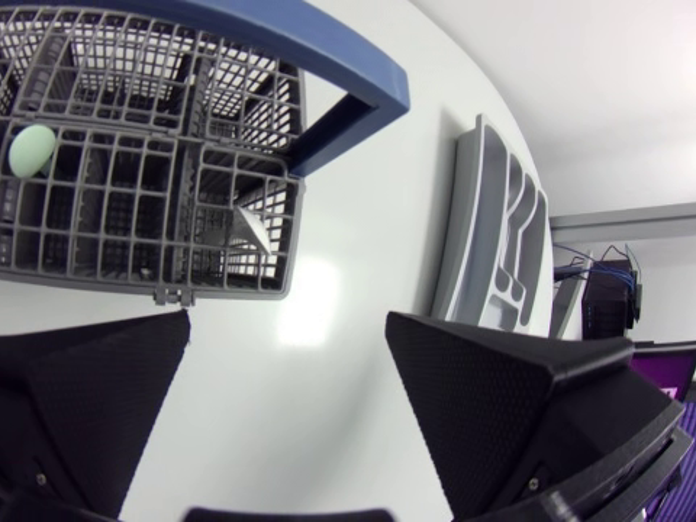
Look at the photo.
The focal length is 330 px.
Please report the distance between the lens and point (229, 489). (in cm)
25.9

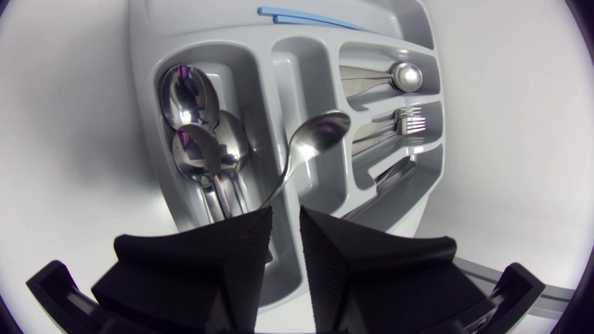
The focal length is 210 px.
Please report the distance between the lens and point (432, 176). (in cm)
27.8

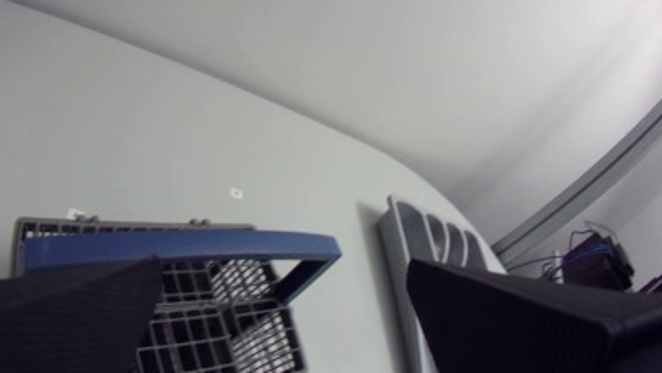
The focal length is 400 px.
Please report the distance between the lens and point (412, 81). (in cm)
80.8

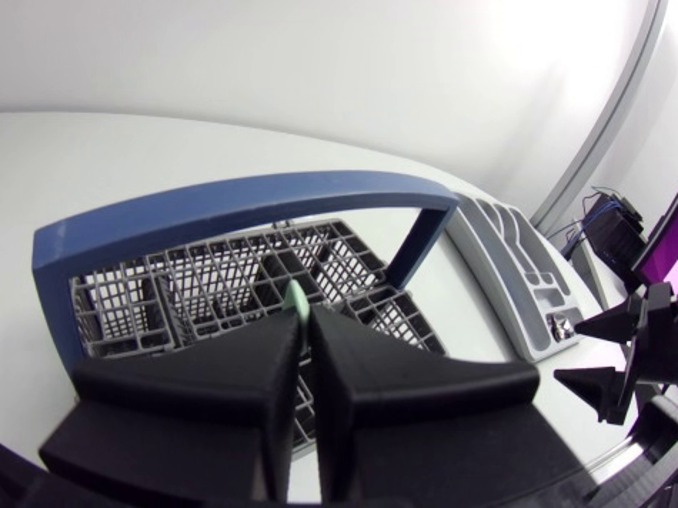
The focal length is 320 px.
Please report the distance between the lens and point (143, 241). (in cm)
7.6

